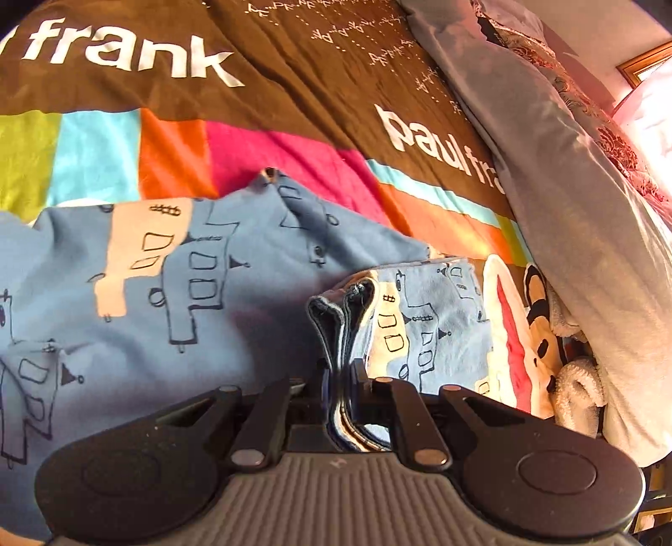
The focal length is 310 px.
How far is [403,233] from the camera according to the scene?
0.277 m

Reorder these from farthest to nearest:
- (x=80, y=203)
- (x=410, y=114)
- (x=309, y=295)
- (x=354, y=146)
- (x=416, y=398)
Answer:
(x=410, y=114), (x=354, y=146), (x=309, y=295), (x=80, y=203), (x=416, y=398)

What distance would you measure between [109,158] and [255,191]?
0.100m

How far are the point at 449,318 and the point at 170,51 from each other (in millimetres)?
337

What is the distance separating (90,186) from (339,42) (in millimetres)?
382

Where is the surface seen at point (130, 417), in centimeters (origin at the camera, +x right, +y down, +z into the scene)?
(-9.1, 5.5, 10.5)

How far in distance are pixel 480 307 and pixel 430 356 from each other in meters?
0.096

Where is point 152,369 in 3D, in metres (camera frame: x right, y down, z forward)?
(-0.086, 0.036, 0.122)

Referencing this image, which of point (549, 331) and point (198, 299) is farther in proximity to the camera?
point (549, 331)

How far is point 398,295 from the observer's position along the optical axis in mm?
210

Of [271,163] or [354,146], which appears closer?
[271,163]

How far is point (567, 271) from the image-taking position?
44.1 cm

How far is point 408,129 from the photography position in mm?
348

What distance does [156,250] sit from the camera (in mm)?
133

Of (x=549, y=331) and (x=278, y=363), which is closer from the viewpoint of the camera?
(x=278, y=363)

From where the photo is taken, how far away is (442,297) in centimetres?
24.6

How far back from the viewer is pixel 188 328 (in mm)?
143

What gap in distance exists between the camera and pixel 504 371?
1.067 feet

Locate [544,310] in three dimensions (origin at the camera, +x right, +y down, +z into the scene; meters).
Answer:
(0.362, 0.034, 0.467)

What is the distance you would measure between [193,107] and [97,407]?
207 millimetres

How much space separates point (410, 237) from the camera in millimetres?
263

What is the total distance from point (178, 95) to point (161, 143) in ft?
0.169

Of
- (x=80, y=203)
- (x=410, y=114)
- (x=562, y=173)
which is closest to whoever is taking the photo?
(x=80, y=203)
